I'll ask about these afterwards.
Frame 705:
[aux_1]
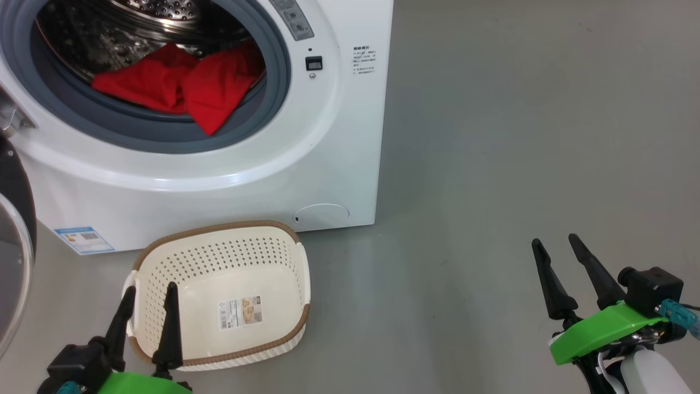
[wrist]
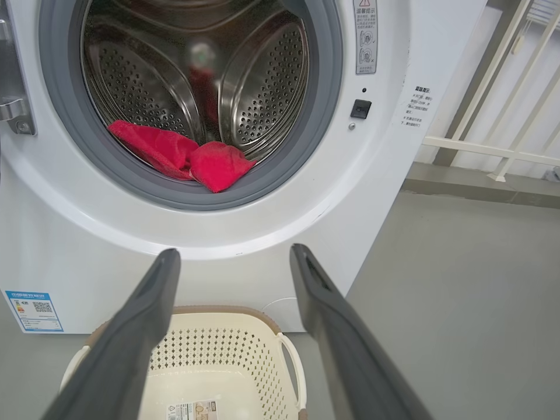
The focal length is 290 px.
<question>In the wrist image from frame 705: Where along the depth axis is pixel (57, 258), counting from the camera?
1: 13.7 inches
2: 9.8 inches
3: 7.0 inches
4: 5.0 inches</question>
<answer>1</answer>
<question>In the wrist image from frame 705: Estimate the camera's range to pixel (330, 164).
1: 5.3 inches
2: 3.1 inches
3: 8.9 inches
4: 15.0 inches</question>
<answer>4</answer>
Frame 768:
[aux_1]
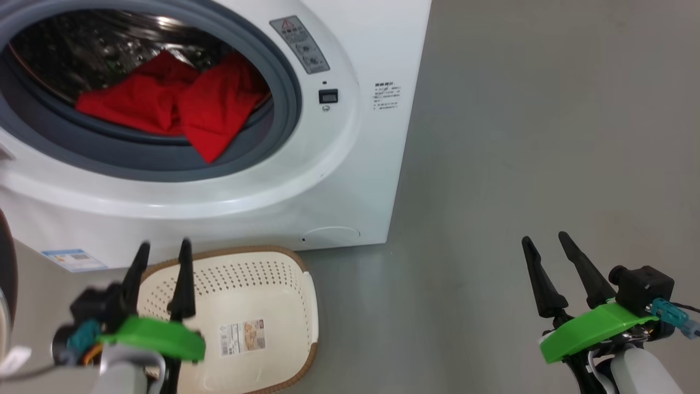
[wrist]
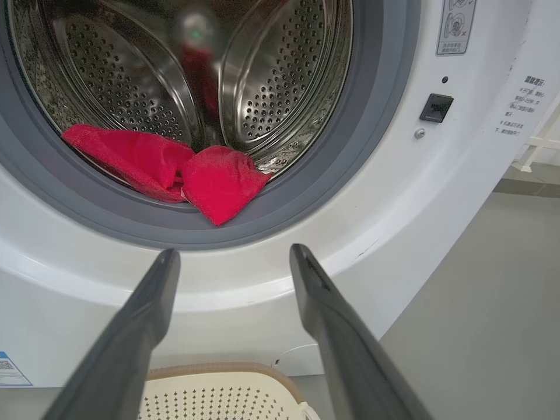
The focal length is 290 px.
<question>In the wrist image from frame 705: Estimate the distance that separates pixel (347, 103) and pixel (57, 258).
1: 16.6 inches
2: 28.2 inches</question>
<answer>1</answer>
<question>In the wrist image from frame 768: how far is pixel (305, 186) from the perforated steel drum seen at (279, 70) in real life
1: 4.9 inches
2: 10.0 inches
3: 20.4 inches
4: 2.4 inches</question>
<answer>2</answer>
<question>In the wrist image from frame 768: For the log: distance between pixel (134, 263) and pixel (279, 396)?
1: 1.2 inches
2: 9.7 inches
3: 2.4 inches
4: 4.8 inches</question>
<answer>2</answer>
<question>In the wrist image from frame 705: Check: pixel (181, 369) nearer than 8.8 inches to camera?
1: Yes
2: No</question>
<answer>2</answer>
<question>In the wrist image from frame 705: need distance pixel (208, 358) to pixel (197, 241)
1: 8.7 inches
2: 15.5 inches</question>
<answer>1</answer>
